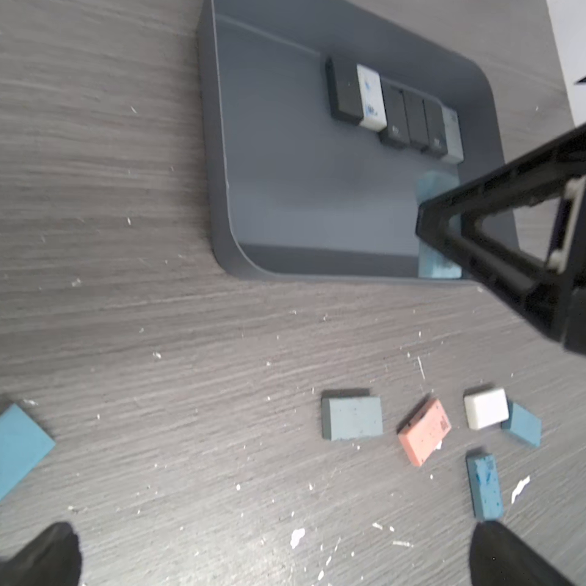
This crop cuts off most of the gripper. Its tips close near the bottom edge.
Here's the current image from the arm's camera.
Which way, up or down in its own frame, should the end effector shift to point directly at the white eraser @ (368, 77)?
up
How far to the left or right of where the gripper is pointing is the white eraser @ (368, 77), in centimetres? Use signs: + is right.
+8.2
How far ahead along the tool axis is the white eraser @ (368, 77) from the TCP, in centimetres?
31.5
